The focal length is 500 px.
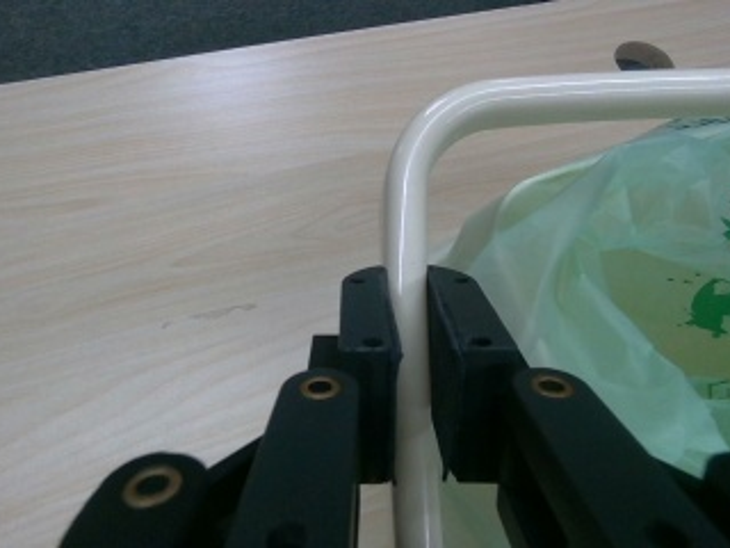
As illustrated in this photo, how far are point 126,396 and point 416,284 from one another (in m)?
0.221

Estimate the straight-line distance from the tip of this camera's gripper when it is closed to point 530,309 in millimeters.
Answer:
36

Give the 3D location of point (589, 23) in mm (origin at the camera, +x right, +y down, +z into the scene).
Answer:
(190, -212, 417)

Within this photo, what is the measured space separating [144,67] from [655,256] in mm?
349

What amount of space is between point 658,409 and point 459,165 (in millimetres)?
237

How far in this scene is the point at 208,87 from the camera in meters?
0.351

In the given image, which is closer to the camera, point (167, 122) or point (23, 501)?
point (23, 501)

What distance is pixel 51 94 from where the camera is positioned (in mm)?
336

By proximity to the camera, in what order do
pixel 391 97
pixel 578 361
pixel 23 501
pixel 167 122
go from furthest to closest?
pixel 391 97
pixel 167 122
pixel 23 501
pixel 578 361

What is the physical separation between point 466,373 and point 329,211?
25.2 centimetres

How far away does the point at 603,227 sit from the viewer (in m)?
0.160

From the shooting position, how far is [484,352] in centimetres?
7.2

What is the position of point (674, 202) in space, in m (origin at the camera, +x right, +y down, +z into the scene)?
(0.103, -0.024, 0.164)

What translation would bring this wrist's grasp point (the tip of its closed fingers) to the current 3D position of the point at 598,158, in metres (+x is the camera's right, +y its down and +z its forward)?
(0.066, -0.045, 0.046)

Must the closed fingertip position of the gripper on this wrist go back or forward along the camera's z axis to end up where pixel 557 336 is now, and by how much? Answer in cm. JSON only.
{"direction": "forward", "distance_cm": 2.0}

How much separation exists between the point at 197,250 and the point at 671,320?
0.250 meters

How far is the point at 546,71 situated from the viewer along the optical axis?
15.22 inches

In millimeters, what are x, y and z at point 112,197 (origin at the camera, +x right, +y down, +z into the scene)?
(-156, -47, 306)

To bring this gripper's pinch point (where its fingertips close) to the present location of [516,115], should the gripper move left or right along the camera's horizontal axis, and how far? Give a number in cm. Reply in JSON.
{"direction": "right", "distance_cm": 2.1}

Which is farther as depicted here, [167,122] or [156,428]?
[167,122]

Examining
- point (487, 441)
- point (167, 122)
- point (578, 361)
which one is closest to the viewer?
point (487, 441)

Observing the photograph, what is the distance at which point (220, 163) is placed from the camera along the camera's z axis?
32.3cm

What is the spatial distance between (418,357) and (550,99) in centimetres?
5.7

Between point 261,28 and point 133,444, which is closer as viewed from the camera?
point 133,444

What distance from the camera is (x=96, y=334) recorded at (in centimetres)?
26.8

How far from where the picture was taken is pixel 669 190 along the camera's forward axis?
0.533 ft

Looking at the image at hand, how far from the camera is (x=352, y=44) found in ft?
1.253
